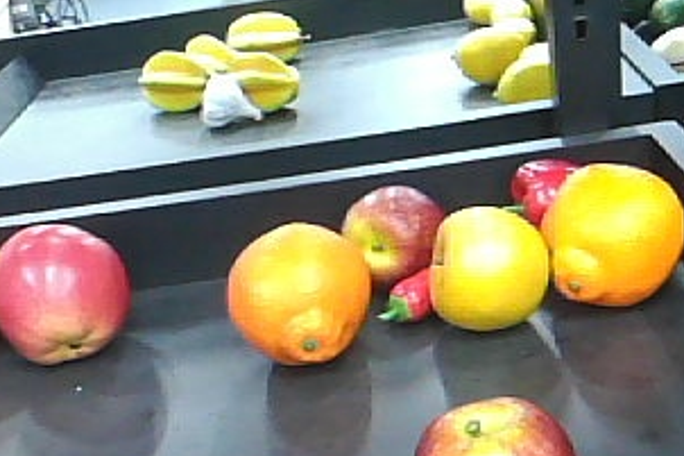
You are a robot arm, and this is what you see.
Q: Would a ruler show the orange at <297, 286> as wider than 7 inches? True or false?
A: False
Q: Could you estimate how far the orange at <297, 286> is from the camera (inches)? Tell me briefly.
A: From the lens, the orange at <297, 286> is about 28.1 inches away.
